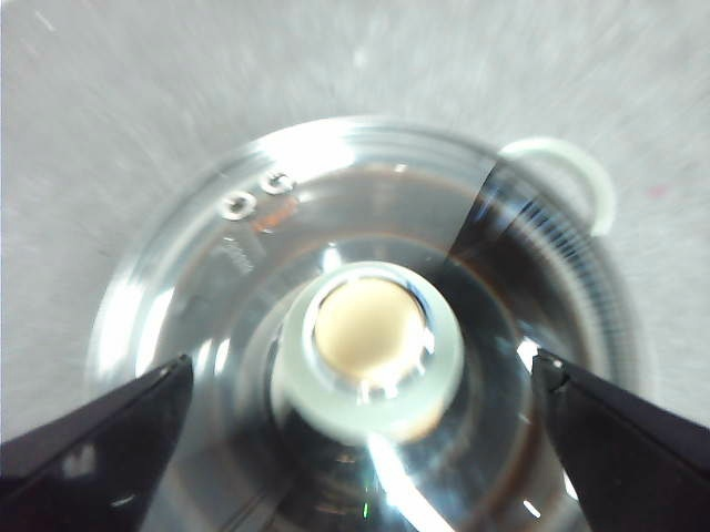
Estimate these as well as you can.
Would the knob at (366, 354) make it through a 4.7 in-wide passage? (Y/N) Y
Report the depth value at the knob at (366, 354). Approximately 17.4 cm.
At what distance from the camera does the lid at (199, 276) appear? Approximately 25.6 cm.
